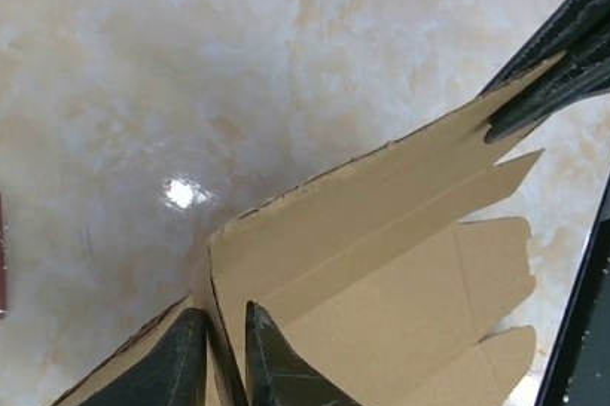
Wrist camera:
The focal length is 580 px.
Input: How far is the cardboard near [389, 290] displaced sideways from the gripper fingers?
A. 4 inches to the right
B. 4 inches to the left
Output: A
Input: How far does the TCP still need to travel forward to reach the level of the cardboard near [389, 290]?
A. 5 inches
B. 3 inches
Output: A
